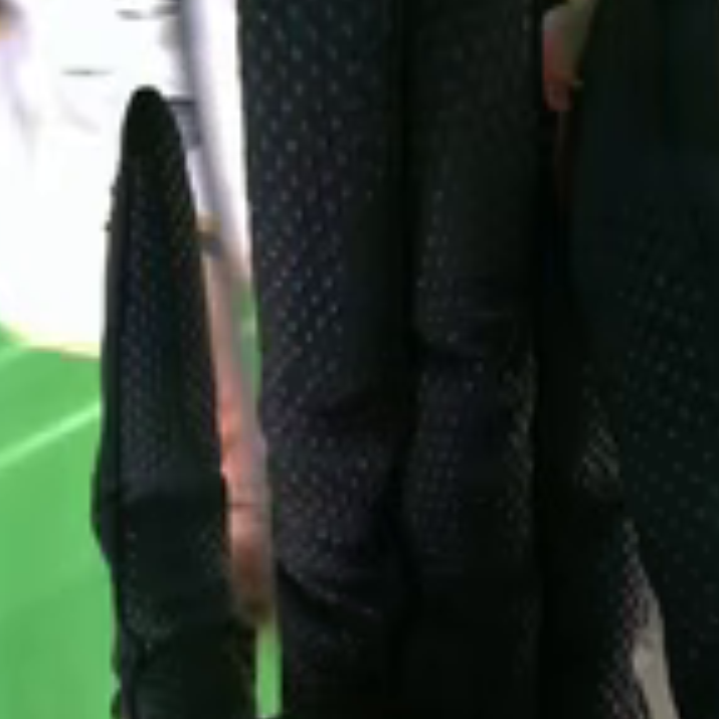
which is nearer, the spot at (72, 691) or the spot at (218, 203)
The spot at (218, 203).
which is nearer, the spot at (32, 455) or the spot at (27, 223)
The spot at (27, 223).
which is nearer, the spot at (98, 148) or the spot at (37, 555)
The spot at (98, 148).
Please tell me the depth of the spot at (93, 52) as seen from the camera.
The camera is 68.7 cm from the spot at (93, 52).
